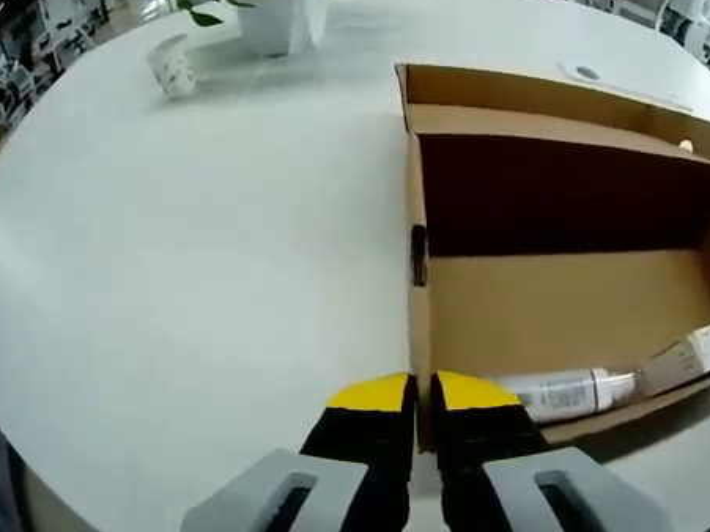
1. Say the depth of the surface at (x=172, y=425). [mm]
186
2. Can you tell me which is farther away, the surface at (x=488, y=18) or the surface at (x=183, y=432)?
surface at (x=488, y=18)
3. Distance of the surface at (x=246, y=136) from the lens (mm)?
324
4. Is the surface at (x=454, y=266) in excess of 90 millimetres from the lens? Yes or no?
yes
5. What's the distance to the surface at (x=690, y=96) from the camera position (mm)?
325
